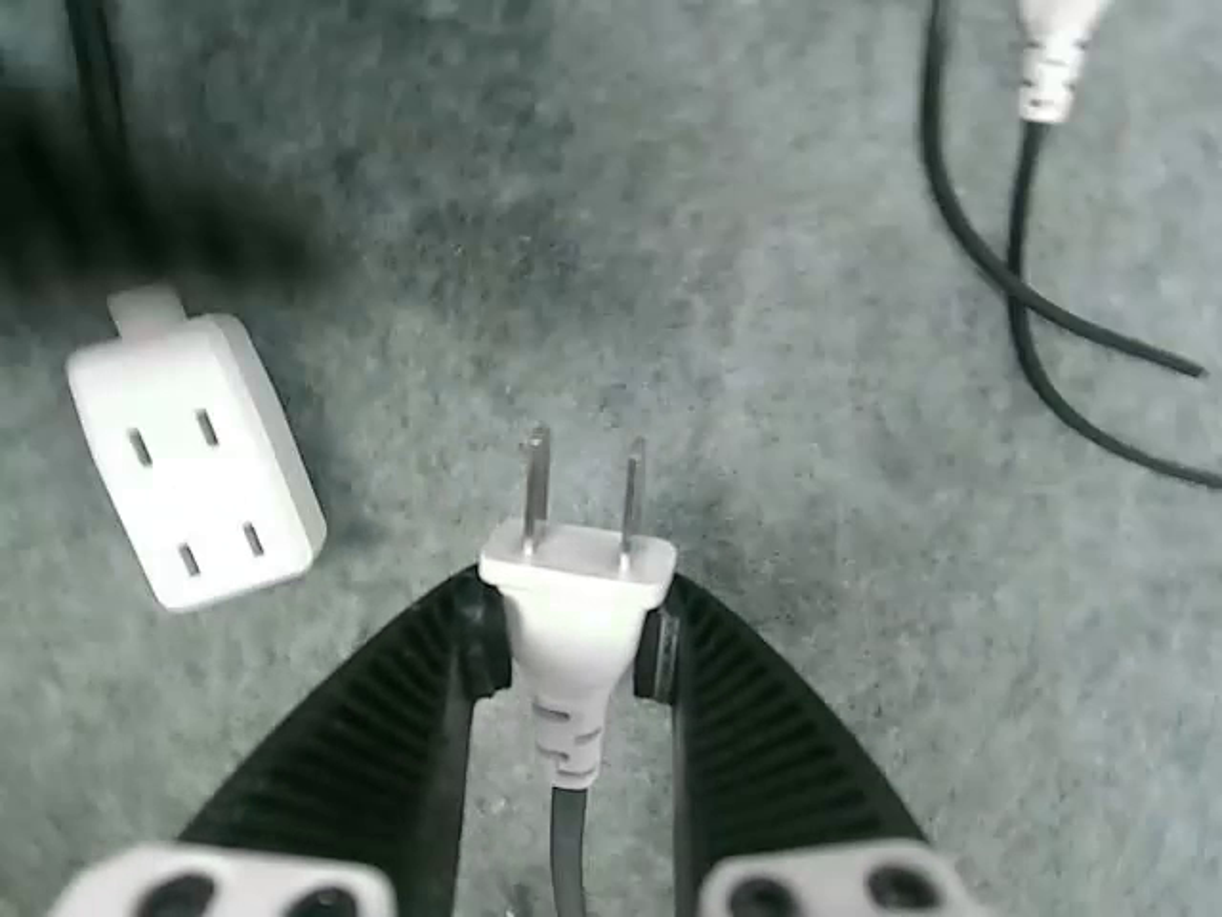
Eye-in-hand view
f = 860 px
Tell me the distance from the viewpoint to the white outlet block at (188, 461). (in millimetres) 167
Tell me the distance from the viewpoint to the white two-prong plug at (573, 574). (in millimetres) 117
Next: overall length of the white outlet block at (188, 461). (in millimetres) 64
